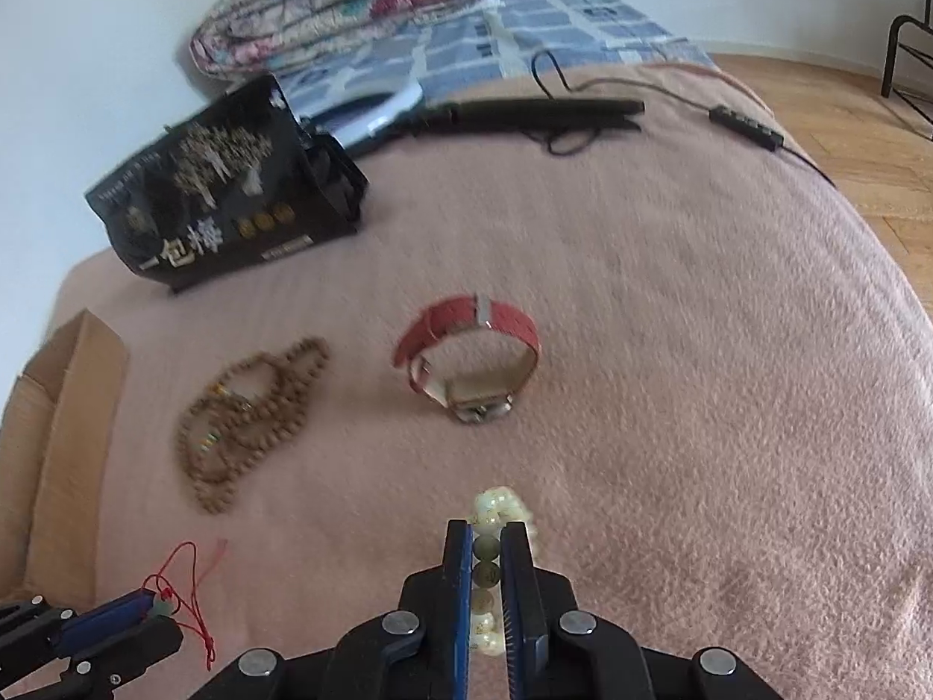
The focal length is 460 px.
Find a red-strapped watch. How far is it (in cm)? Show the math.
Location: (475, 397)
Endpoints: (418, 317), (522, 387)
Apparent size = √((522 − 418)² + (387 − 317)²) = 125 px
Physical size ≈ 5.8 cm
Distance = focal length × physical size ÷ apparent size = 460 × 5.8 ÷ 125 = 21.3 cm
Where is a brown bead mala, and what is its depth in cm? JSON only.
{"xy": [247, 427], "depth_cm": 24.9}
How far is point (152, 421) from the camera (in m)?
0.286
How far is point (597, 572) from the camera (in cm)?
17.2
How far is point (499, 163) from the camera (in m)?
0.329
